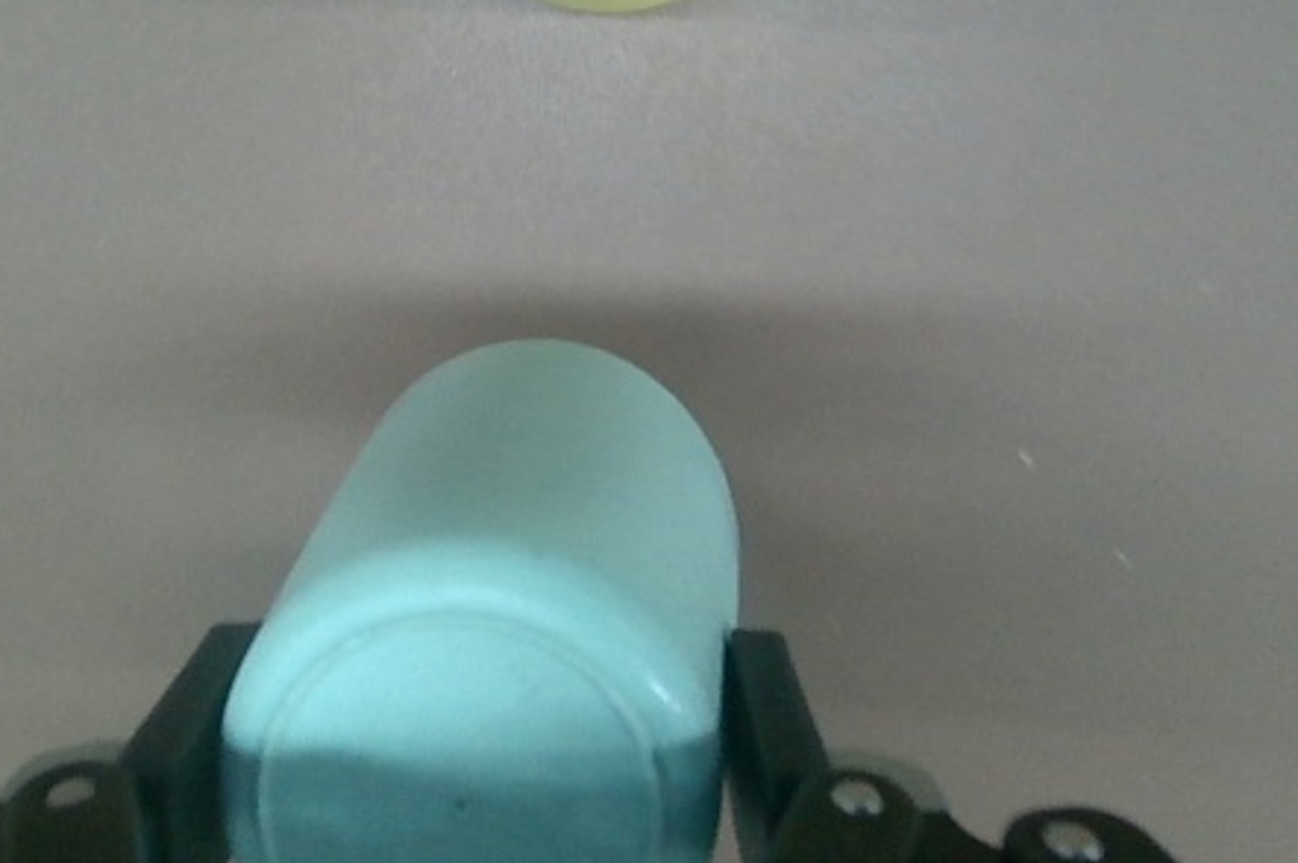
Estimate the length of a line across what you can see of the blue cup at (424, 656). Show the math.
Actual span ≈ 5.4 cm
Edge pixels: (248, 656), (720, 656)
Span in pixels = 720 - 248 = 472 px
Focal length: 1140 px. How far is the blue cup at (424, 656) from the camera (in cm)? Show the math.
Depth = focal length * actual span / span in pixels = 1140 * 5.4 / 472 = 13.0 cm
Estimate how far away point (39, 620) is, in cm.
26.7
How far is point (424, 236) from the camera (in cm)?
25.5
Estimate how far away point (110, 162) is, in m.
0.26
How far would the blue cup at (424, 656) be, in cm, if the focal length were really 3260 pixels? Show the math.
Depth = focal length * actual span / span in pixels = 3260 * 5.4 / 472 = 37.3 cm
